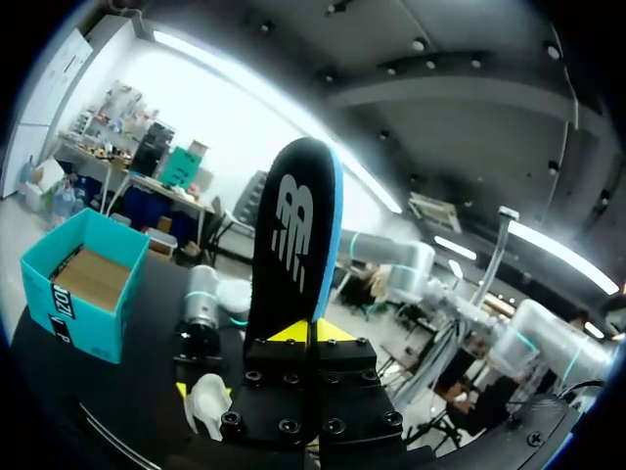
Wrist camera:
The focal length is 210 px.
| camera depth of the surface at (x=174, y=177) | 6.9 feet |
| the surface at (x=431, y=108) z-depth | 6.8 feet |
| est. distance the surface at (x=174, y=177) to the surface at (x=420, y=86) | 9.8 feet |
